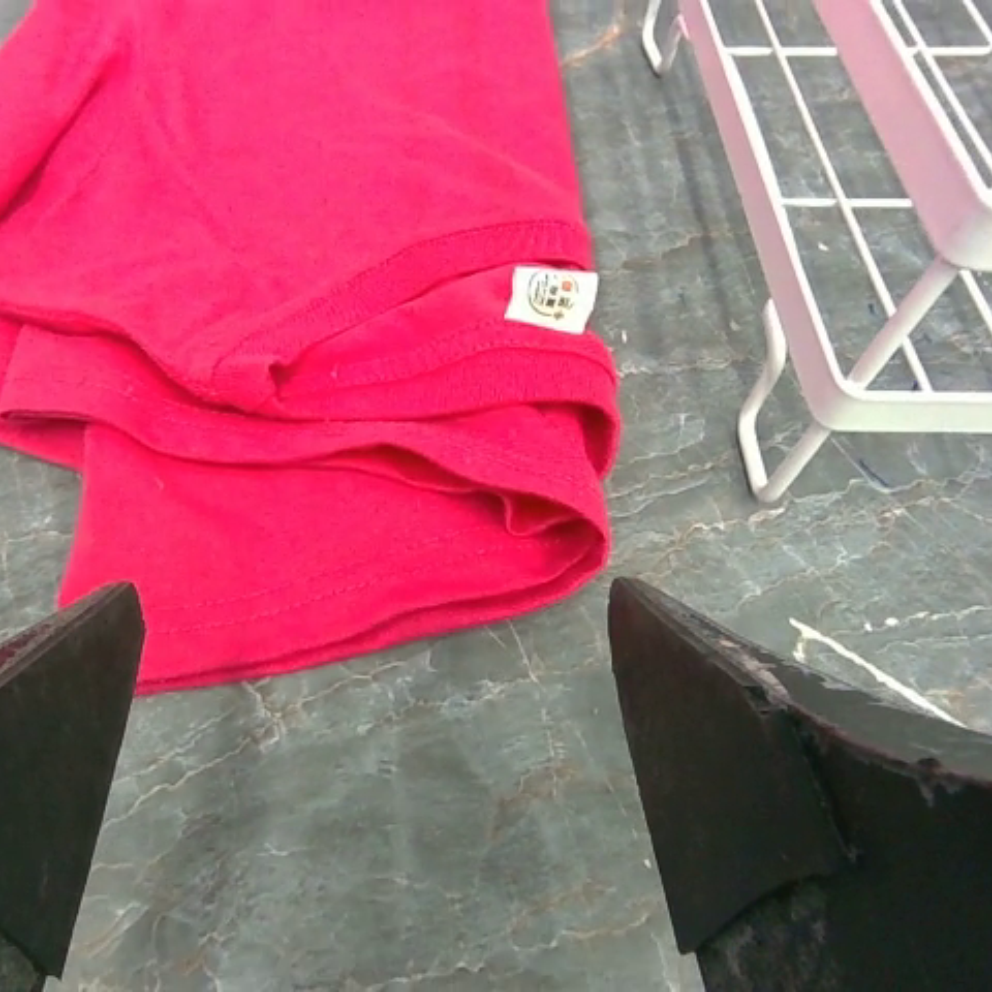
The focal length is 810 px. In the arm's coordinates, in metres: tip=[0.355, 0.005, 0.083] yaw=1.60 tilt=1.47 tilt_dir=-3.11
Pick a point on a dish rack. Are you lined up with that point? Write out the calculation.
Dish rack: pixel (966, 197)
Spot straight below the gripper: (379, 721)
Offset right in the image ≈ 0.112 m
Offset up in the image ≈ 0.061 m
Image right, in the arm's axes = (cos(yaw), sin(yaw)) = (cos(1.60), sin(1.60)) = (-0.029, 1.000)
Image up, in the arm's axes = (-sin(yaw), cos(yaw)) = (-1.000, -0.029)
Move = offset right × image right + offset up × image up = 0.112 × (-0.029, 1.000) + 0.061 × (-1.000, -0.029) = (-0.064, 0.110) m
Target = tip + move = (0.355, 0.005) + (-0.064, 0.110) = (0.291, 0.115) m
Length of the move = √((-0.064)² + 0.110²) = 0.127 m
Lined up (within 0.02 m)? 0.127 ≥ 0.02, so no
